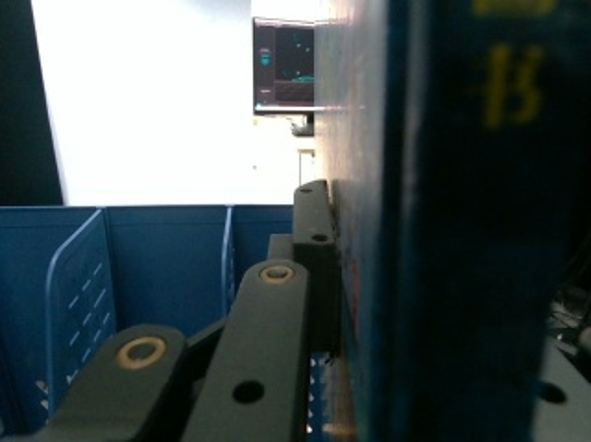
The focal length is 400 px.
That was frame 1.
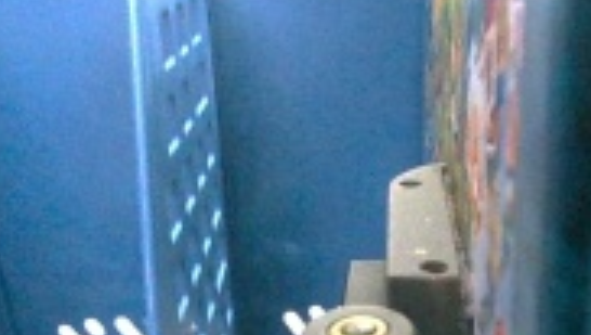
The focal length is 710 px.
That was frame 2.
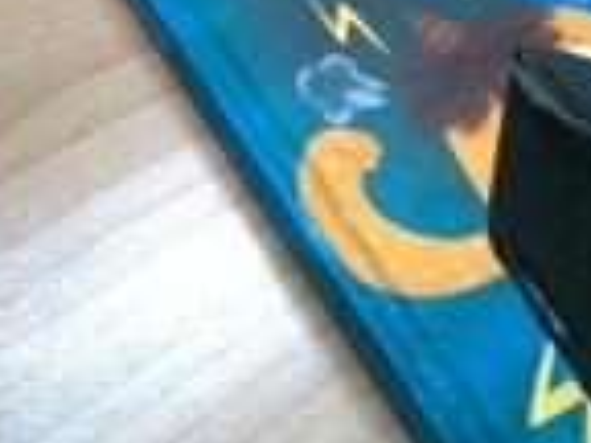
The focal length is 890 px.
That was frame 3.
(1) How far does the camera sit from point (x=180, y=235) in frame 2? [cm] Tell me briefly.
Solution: Estimated at 18.0 centimeters.
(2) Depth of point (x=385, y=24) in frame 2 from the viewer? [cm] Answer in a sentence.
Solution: It's 23.3 centimeters away.
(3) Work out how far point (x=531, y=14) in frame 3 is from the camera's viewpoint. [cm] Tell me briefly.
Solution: About 22.1 centimeters.
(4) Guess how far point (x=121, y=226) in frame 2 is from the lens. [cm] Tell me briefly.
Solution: Roughly 26.2 centimeters.
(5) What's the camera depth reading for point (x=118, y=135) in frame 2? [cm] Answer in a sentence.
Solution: It's 25.1 centimeters away.
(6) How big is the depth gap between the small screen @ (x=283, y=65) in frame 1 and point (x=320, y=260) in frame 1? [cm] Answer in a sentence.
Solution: The gap is 151.7 centimeters.
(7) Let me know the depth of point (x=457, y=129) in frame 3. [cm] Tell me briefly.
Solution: Maybe 19.5 centimeters.
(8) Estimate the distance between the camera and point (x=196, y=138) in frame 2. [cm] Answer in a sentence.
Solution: It's 20.8 centimeters away.
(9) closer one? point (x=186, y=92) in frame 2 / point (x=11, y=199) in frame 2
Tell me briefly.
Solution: Closer: point (x=186, y=92) in frame 2
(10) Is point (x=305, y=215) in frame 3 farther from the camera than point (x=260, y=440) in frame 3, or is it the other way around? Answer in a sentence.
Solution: That's point (x=305, y=215) in frame 3.
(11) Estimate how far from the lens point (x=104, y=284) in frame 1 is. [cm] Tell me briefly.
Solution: About 26.9 centimeters.
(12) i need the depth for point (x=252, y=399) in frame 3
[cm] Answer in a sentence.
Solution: I'd estimate 15.2 centimeters.
